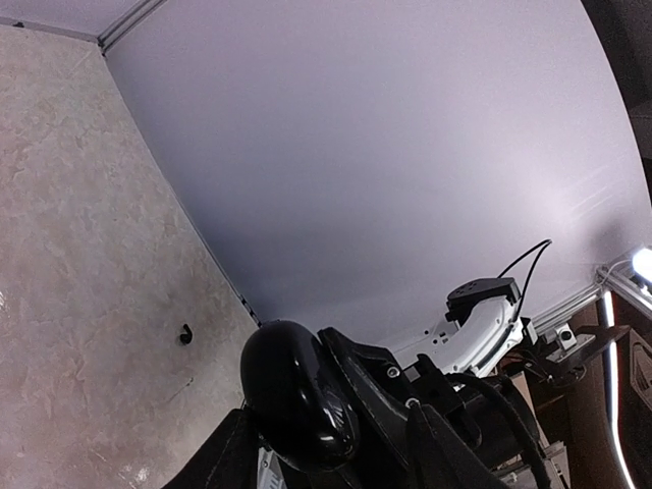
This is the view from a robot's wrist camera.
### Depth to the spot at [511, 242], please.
Approx. 68.4 cm

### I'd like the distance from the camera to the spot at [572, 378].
Approx. 53.7 cm

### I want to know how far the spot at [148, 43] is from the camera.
Approx. 60.6 cm

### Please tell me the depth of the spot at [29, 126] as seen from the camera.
Approx. 33.3 cm

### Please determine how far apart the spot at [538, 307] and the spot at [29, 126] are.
Approx. 99.8 cm

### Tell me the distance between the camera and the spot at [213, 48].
Approx. 60.7 cm

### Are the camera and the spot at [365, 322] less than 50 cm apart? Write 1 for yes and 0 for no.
0

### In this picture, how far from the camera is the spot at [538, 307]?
Approx. 72.5 cm

